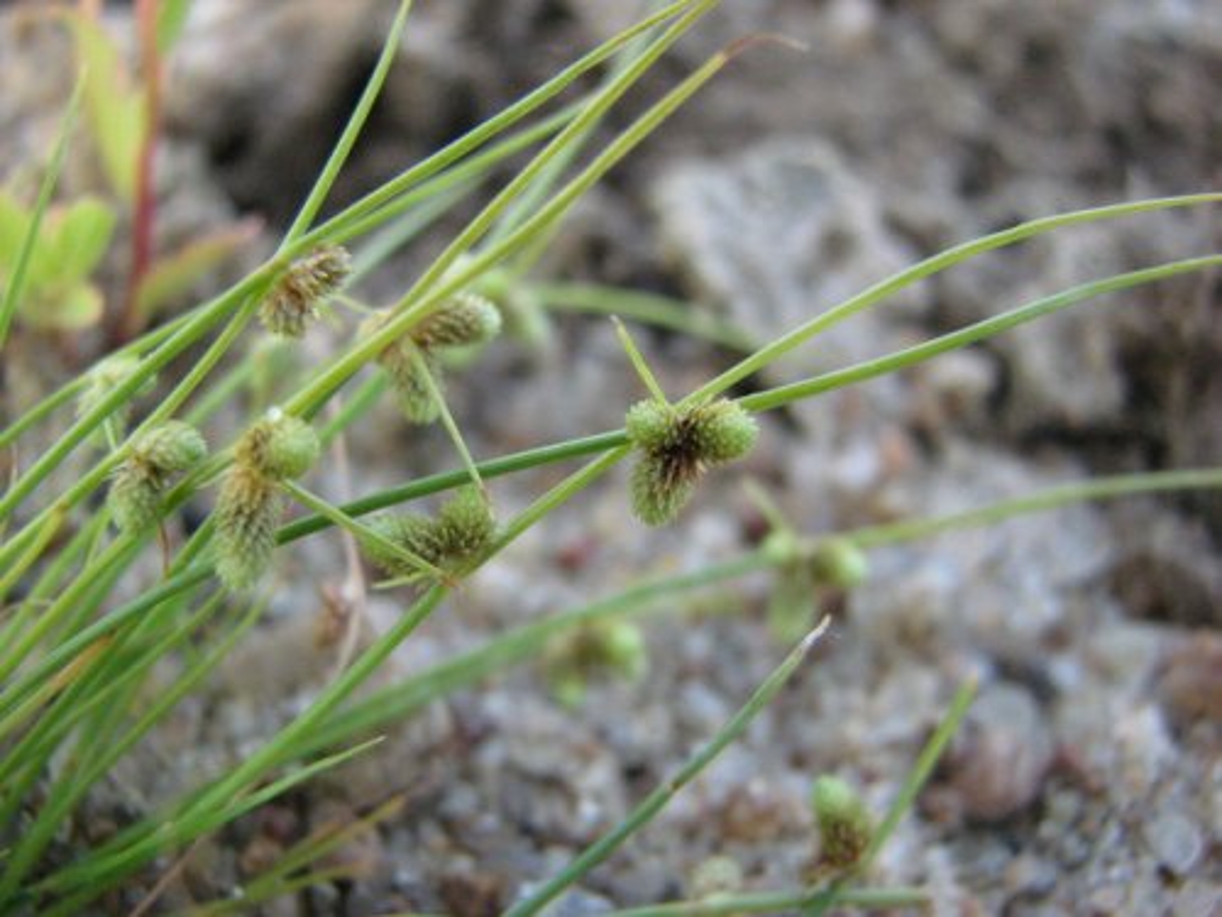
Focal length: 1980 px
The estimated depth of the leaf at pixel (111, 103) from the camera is 94 mm.
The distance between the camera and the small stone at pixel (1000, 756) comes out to 90 mm.
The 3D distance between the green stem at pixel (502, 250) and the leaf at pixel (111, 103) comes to 37 mm.
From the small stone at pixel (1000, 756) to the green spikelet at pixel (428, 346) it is 36 mm.
